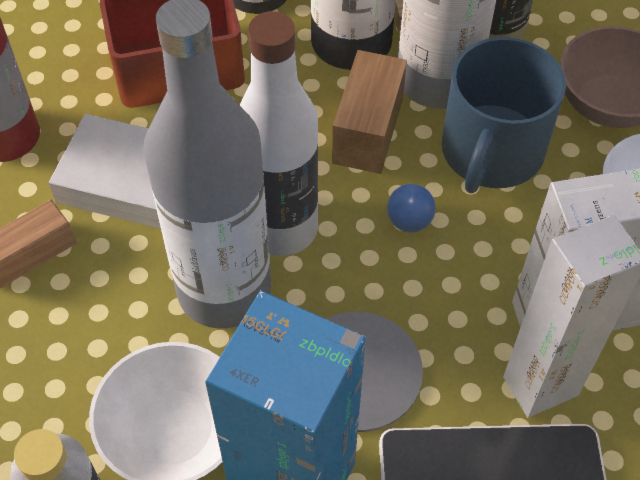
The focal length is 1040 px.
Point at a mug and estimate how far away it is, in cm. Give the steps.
Position in the image: (506, 94)
Edge pixels: (491, 187), (516, 38)
Span in pixels = sqrt((516 - 491)^2 + (187 - 38)^2) = 151 px
Real span: about 12.5 cm
Depth = focal length * real span / span in pixels = 1040 * 12.5 / 151 = 86.1 cm
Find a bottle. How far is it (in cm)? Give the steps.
Position in the image: (206, 177)
Edge pixels: (147, 168), (261, 159)
Span in pixels = sqrt((261 - 147)^2 + (168 - 159)^2) = 114 px
Real span: about 7.3 cm
Depth = focal length * real span / span in pixels = 1040 * 7.3 / 114 = 66.6 cm
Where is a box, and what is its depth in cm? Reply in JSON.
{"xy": [572, 313], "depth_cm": 63.7}
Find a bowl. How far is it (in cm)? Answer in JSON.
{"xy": [157, 414], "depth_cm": 77.1}
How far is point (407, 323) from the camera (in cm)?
81.7
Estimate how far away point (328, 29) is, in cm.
92.3
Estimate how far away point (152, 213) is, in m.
0.846
